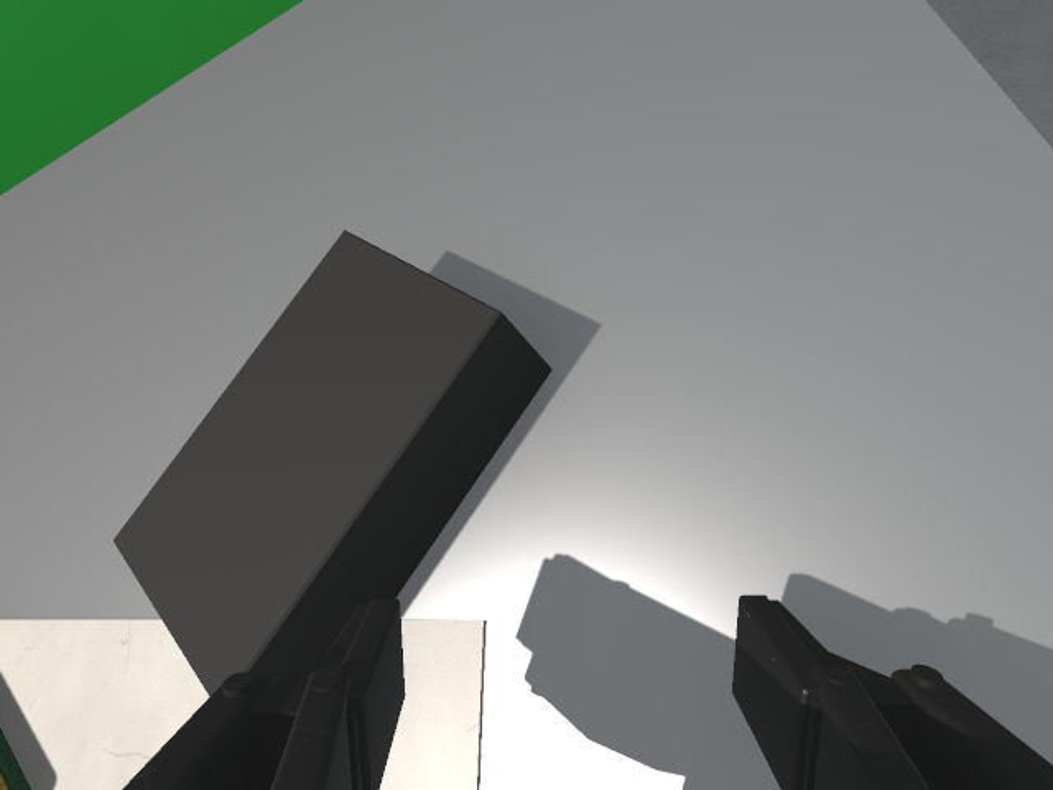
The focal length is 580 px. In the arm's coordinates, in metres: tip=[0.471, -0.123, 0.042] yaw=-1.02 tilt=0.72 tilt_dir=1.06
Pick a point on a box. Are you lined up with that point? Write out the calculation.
Box: at (328, 463)
Going straight down, the gripper lands at: (608, 645)
Error right in the image ≈ -0.066 m
Error up in the image ≈ 0.048 m
Image right, in the arm's axes = (cos(yaw), sin(yaw)) = (cos(-1.02), sin(-1.02)) = (0.523, -0.852)
Image up, in the arm's axes = (-sin(yaw), cos(yaw)) = (0.852, 0.523)
Move = error right · image right + error up · image up = -0.066 · (0.523, -0.852) + 0.048 · (0.852, 0.523) = (0.006, 0.081) m
Goal = tip + move = (0.471, -0.123) + (0.006, 0.081) = (0.477, -0.042) m
Length of the move = √(0.006² + 0.081²) = 0.081 m
Lined up (within 0.02 m)? 0.081 ≥ 0.02, so no
